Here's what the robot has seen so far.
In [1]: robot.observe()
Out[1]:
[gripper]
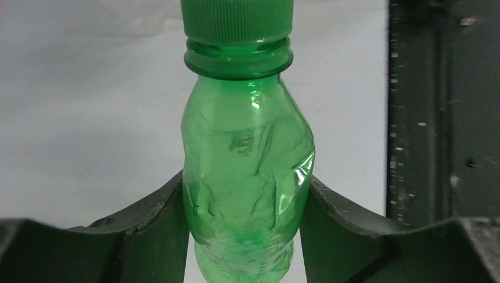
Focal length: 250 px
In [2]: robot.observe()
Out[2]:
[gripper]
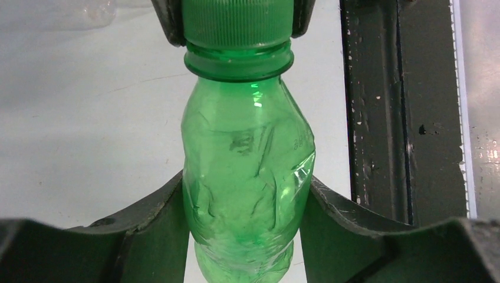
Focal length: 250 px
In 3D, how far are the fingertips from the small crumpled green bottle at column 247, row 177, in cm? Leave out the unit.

6.5

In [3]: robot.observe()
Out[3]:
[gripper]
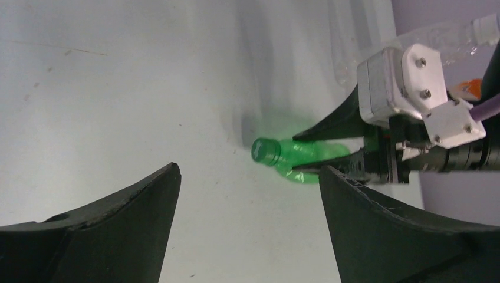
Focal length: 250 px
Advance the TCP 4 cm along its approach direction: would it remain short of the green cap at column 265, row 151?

yes

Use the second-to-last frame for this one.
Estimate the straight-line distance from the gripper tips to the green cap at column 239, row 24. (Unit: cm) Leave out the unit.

10.1

